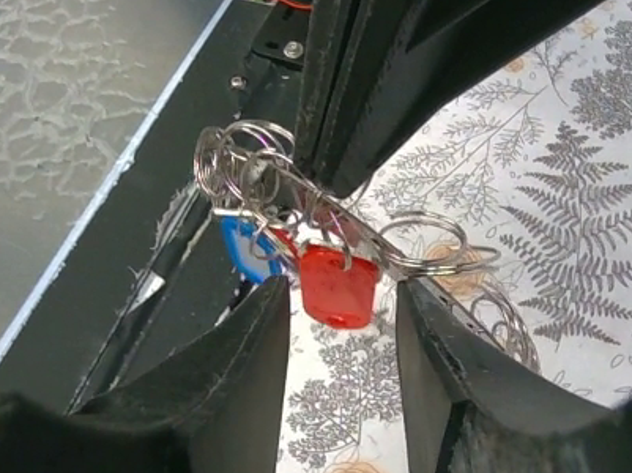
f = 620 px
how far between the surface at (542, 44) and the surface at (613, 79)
2.3 inches

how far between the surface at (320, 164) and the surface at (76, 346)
12.5 inches

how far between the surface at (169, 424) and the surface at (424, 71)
3.5 inches

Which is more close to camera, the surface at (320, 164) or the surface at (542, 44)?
the surface at (320, 164)

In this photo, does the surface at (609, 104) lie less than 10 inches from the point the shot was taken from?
no

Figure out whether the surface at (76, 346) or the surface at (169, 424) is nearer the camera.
the surface at (169, 424)

